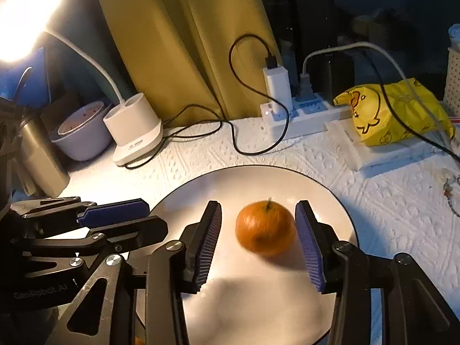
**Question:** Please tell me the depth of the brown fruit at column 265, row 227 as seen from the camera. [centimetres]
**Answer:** That's 13.2cm.

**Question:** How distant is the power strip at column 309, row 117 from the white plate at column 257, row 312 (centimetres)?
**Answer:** 22.7cm

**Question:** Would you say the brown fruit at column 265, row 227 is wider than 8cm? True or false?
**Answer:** False

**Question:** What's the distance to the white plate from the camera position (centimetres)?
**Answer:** Approximately 11.4cm.

